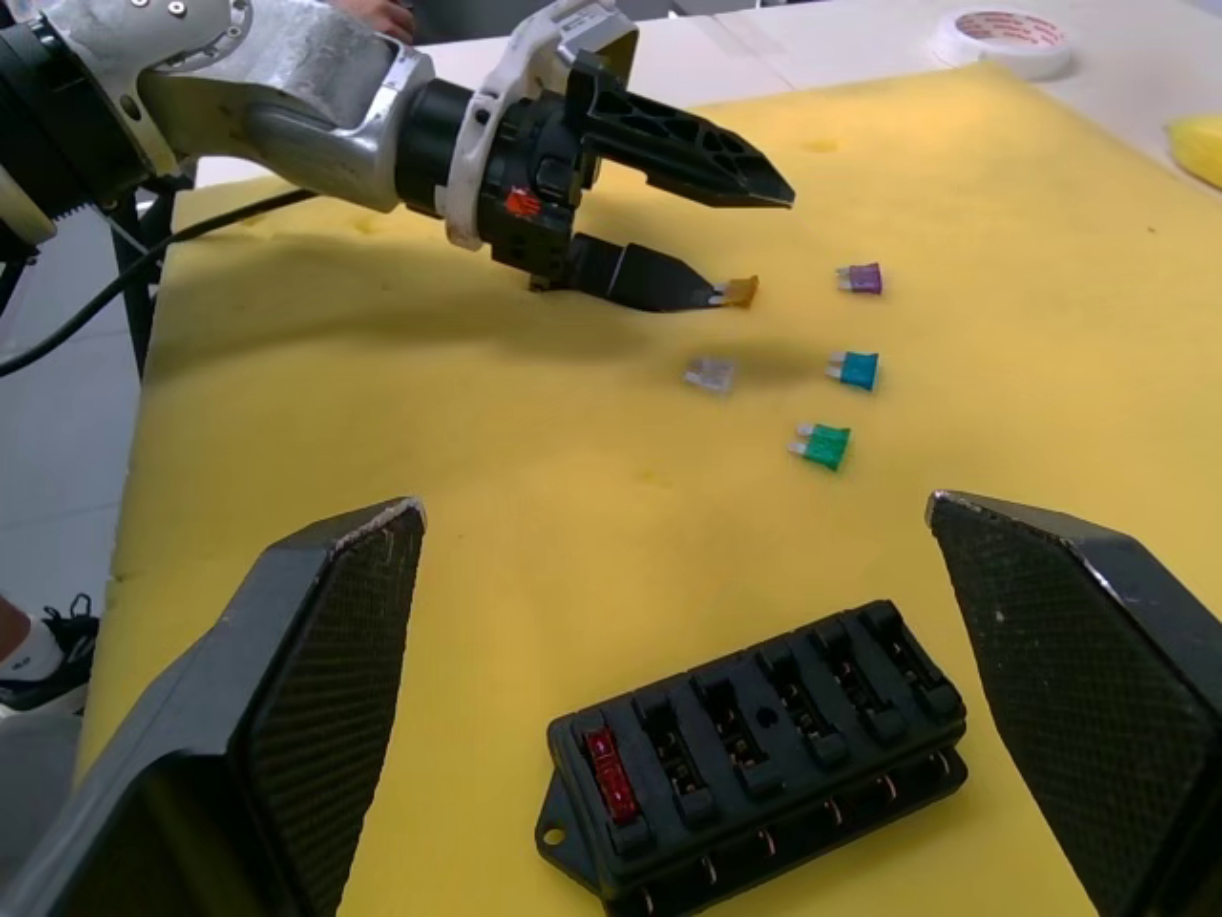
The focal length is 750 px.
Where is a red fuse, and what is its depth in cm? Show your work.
Position in the image: (608, 768)
Endpoints: (594, 732), (627, 821)
Apparent size = √((627 - 594)² + (821 - 732)²) = 95 px
Actual size ≈ 2.1 cm
Depth = focal length · actual size / apparent size = 750 · 2.1 / 95 = 16.6 cm
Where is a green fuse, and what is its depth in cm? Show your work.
Position in the image: (825, 444)
Endpoints: (799, 435), (844, 450)
Apparent size = √((844 - 799)² + (450 - 435)²) = 47 px
Actual size ≈ 1.7 cm
Depth = focal length · actual size / apparent size = 750 · 1.7 / 47 = 27.1 cm
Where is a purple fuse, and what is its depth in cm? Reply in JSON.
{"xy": [860, 277], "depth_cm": 33.2}
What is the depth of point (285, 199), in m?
0.380
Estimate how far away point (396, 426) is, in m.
0.272
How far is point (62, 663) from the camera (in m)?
0.955
